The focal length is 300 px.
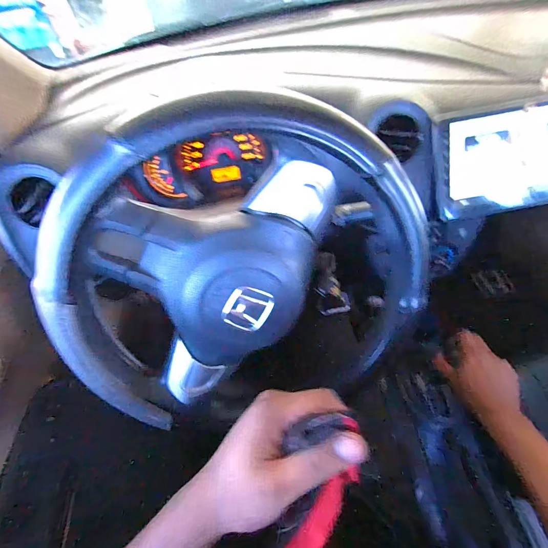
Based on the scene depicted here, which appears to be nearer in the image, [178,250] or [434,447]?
[178,250]

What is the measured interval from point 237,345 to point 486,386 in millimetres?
393

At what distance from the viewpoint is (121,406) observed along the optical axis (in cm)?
31.2

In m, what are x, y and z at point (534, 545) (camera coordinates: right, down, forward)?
(0.367, 0.382, 0.423)

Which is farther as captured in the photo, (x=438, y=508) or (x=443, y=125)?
(x=438, y=508)

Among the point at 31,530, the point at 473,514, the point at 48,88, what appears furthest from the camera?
the point at 48,88

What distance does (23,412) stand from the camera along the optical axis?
1.458 ft

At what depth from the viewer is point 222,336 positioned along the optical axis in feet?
1.057

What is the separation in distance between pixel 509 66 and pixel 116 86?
0.627 meters

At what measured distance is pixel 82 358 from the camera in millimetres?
287

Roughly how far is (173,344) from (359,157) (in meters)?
0.270

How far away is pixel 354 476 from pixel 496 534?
0.449m

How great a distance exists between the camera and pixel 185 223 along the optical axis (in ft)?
0.921

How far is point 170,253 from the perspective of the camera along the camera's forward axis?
28.0 cm

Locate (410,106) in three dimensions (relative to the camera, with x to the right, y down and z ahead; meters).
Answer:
(0.186, -0.228, 0.409)

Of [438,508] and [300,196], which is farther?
[438,508]

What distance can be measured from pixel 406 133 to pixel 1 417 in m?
0.679

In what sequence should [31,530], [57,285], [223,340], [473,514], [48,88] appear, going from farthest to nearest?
[48,88] → [473,514] → [31,530] → [223,340] → [57,285]

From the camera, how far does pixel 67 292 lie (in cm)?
26.0

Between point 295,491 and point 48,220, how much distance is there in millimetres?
270

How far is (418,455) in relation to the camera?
550mm

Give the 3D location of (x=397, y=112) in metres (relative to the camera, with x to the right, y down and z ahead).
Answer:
(0.169, -0.222, 0.413)

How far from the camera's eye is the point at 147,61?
2.097 ft
